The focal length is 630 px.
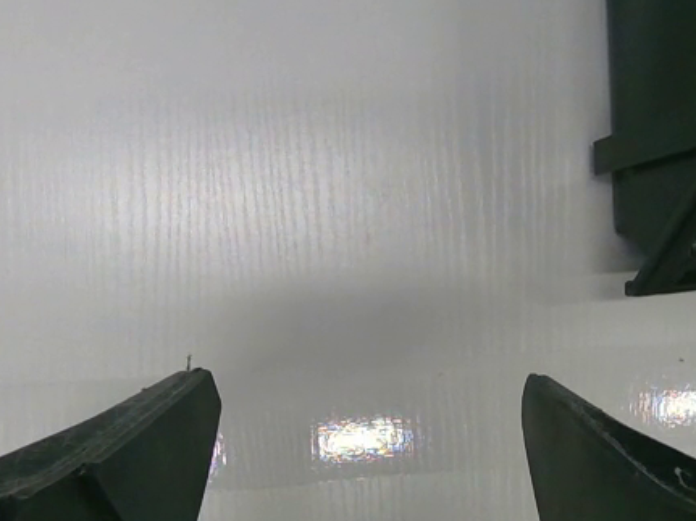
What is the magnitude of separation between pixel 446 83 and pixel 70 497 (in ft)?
0.703

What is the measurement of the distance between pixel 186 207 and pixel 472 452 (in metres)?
0.152

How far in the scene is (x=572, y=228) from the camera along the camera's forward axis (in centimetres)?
26.0

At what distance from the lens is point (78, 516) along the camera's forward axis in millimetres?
84

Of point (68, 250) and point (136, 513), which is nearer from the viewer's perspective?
point (136, 513)

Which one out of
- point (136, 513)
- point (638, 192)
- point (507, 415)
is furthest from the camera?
point (507, 415)

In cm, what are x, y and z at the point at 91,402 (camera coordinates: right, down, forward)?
(-9.9, 5.5, 24.5)

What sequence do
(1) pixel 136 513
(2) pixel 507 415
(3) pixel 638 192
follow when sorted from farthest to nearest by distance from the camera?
(2) pixel 507 415 → (3) pixel 638 192 → (1) pixel 136 513

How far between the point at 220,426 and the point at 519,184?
0.155 m

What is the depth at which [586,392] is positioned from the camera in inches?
10.31

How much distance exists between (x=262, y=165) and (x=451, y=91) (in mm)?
80

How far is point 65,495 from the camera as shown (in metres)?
0.081

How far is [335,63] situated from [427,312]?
0.104 meters

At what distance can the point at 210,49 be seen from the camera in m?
0.248

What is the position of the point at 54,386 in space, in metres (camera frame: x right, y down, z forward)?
(-0.112, 0.048, 0.244)

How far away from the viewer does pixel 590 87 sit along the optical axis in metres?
0.260

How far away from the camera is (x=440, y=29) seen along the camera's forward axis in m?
0.255

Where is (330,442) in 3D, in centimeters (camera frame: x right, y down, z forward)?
(-0.7, 7.4, 25.2)

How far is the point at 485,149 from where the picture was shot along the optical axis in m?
0.257

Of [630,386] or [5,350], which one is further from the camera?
[630,386]

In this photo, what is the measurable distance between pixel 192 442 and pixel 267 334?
0.120 metres

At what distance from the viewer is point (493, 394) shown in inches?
10.17

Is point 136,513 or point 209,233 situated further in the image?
point 209,233
